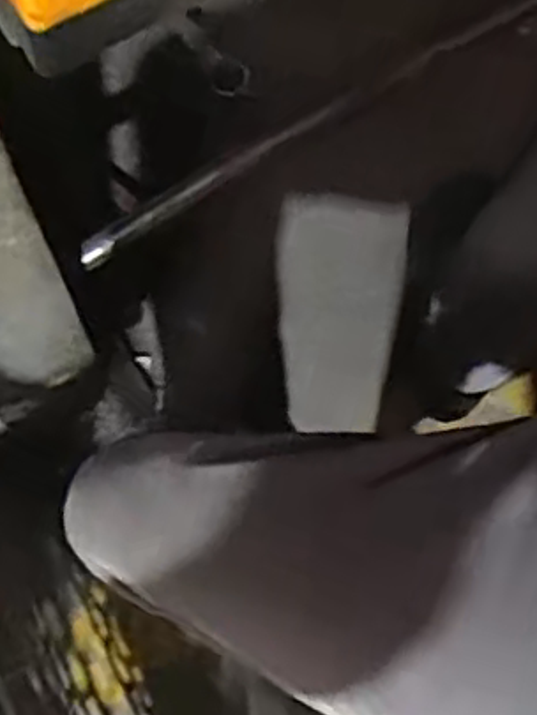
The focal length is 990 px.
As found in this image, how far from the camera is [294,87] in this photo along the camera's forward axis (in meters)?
1.125

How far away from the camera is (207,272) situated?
1.136 metres

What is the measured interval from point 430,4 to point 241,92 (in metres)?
0.222

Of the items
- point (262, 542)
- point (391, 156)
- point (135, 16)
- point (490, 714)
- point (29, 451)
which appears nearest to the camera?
point (135, 16)

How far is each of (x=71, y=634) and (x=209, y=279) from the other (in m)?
0.428

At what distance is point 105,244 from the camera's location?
2.711 feet

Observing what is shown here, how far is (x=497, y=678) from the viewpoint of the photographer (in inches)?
17.42

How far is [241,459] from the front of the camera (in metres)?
0.511

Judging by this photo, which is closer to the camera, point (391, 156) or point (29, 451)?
point (29, 451)

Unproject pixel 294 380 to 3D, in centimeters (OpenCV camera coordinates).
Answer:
(2.4, 2.3, 99.6)

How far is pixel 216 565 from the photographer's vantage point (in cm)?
49.0

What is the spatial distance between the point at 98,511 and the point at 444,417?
559 mm

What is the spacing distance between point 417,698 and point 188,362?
1.920 feet

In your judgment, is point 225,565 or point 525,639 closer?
point 525,639

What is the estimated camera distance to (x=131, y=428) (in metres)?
0.989

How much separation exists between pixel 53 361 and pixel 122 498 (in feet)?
0.964

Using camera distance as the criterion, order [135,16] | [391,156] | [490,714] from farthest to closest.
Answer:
[391,156] > [490,714] > [135,16]

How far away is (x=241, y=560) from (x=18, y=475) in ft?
1.565

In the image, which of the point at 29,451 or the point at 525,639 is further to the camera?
the point at 29,451

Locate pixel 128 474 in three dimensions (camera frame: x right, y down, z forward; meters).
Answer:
(-0.076, 0.063, 0.527)

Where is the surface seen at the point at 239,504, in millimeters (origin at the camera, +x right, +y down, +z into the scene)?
(-15, 73, 490)

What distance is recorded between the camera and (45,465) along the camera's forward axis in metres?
0.943

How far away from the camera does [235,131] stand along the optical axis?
44.41 inches
